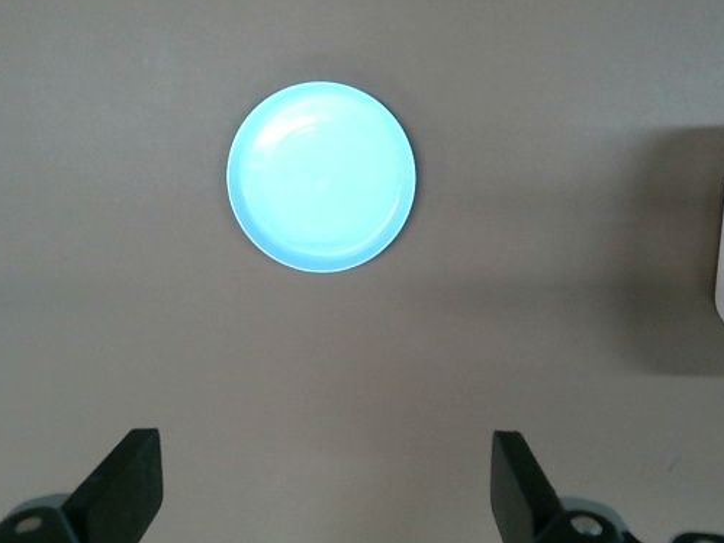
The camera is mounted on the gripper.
> Depth to the surface at [675, 447], please. I need it in inches. No need to be exact.
24
> how far away is the surface at [633, 523] from the camera in this shot
I need it in inches. No need to be exact.
25
> How far from the camera would you say the surface at [237, 423] is? I need it in inches. No need to be exact.
25
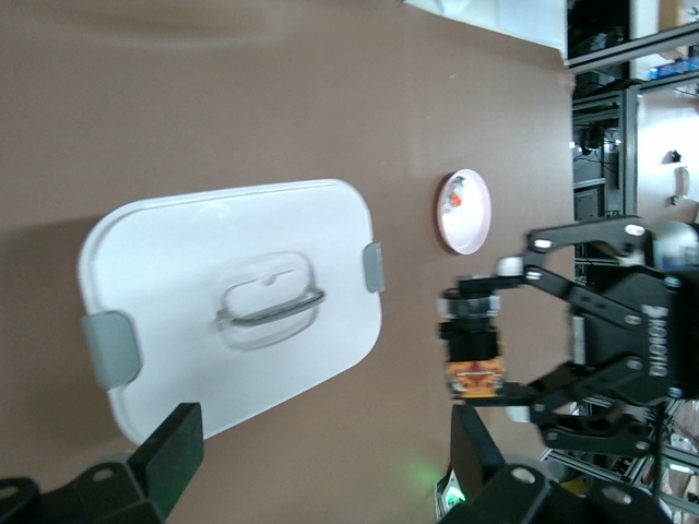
> Depth to the surface at [123, 504], please. I need it in inches. No need to be exact.
4
> how far away is the surface at [155, 158] from the camera in this shot
I need it in inches. No need to be exact.
20
> How far from the camera would you say the surface at [232, 356] is? I need it in inches. No need to be exact.
17
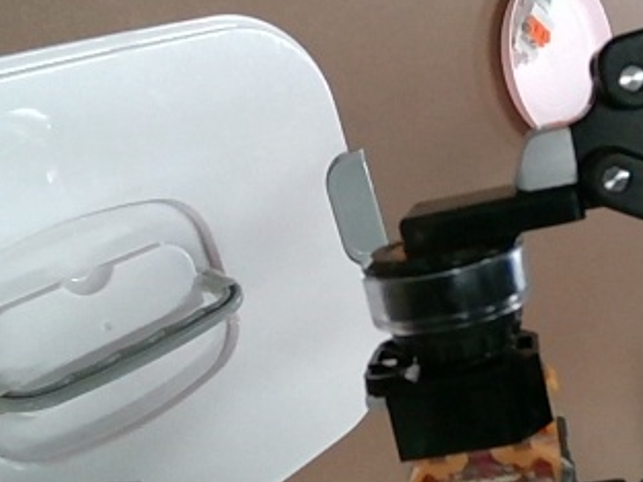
> Depth to the surface at [619, 265], please. I need it in inches. No need to be exact.
35
> how far away is the surface at [335, 339] from the camera in this shot
I need it in inches. No need to be exact.
17
> How far from the camera would you say the surface at [62, 208] is? I need it in inches. No need to be exact.
14
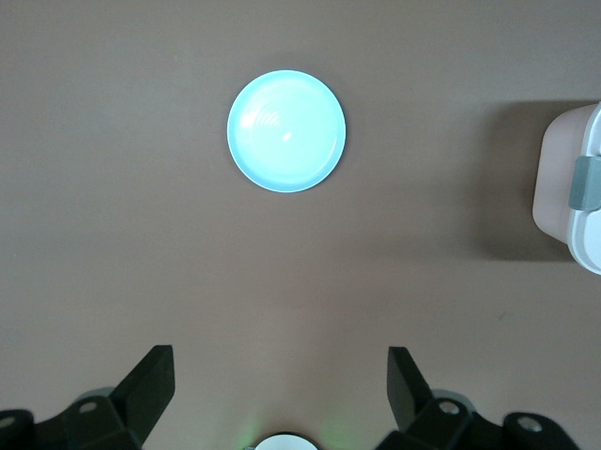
> Depth to the surface at [259, 339], please. I need it in inches. No need to be exact.
26
> how far away is the surface at [346, 124] from the camera in this shot
I need it in inches. No need to be exact.
23
> How far from the camera would you say the surface at [23, 66] is? I need it in inches. No need to be exact.
23
